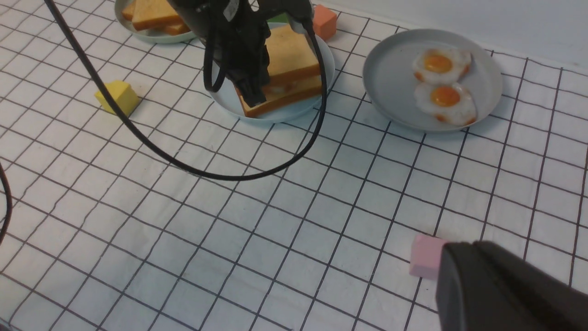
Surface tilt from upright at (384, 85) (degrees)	89
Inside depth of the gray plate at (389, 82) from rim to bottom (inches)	0.5
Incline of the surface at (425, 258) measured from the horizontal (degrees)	4
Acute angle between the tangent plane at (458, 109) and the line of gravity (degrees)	87
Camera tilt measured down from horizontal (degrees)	58
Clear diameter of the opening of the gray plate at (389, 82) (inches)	6.8
